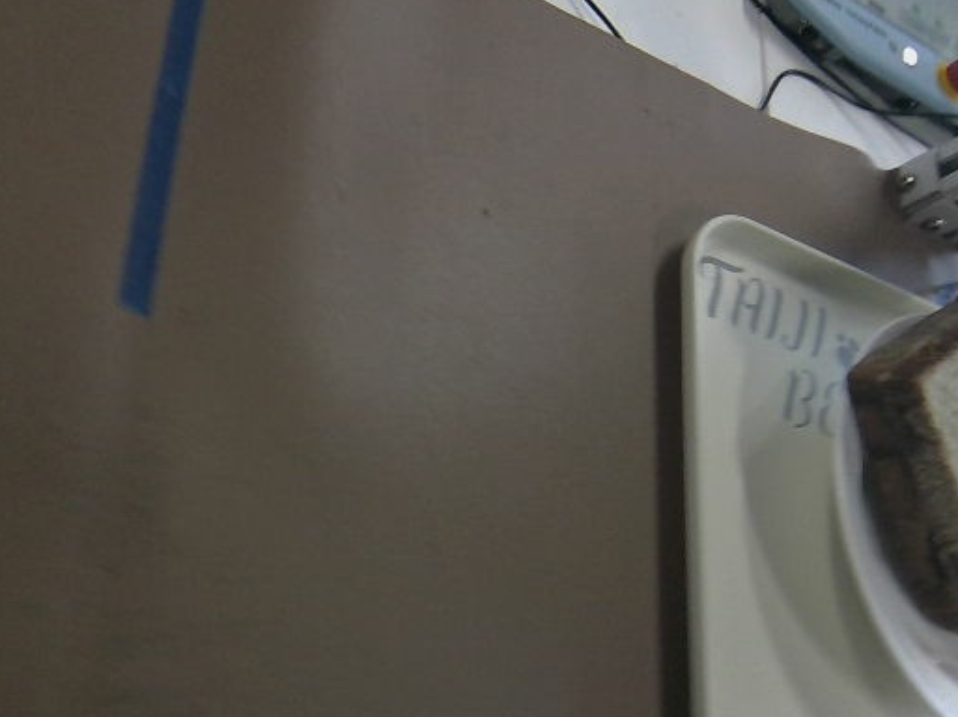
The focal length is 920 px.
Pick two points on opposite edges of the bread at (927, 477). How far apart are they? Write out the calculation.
Real size: about 12.5 cm
Edge pixels: (927, 318), (927, 615)
Size in pixels = 615 - 318 = 297 px
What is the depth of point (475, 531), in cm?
30.4
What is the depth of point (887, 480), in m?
0.36
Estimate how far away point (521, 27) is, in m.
0.37
